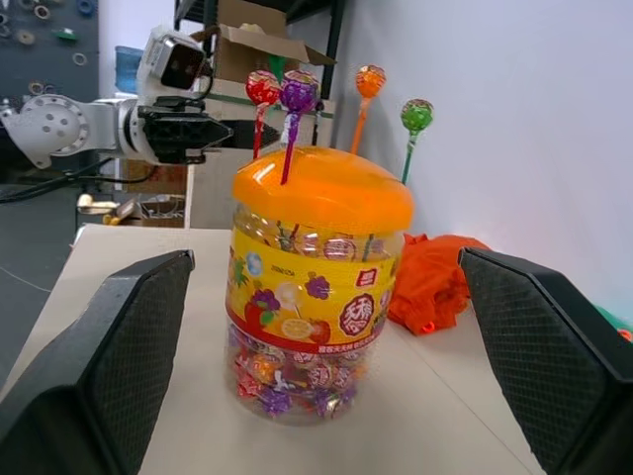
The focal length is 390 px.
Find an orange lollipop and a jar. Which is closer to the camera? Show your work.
Orange lollipop: pixel (370, 76), depth ≈ 36.3 cm
Jar: pixel (317, 241), depth ≈ 28.1 cm
Depths: 28.1 < 36.3
Answer: jar
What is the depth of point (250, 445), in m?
0.306
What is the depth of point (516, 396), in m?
0.078
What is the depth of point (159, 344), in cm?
8.0
